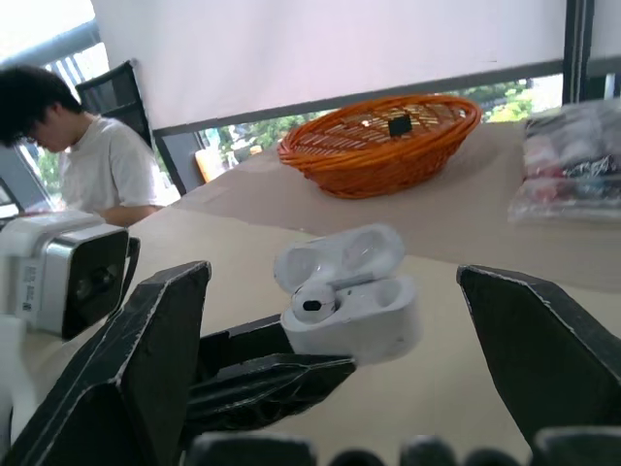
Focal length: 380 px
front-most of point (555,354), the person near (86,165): point (555,354)
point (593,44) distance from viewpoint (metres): 0.592
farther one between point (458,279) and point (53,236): point (53,236)
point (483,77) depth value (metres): 0.749
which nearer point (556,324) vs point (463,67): point (556,324)
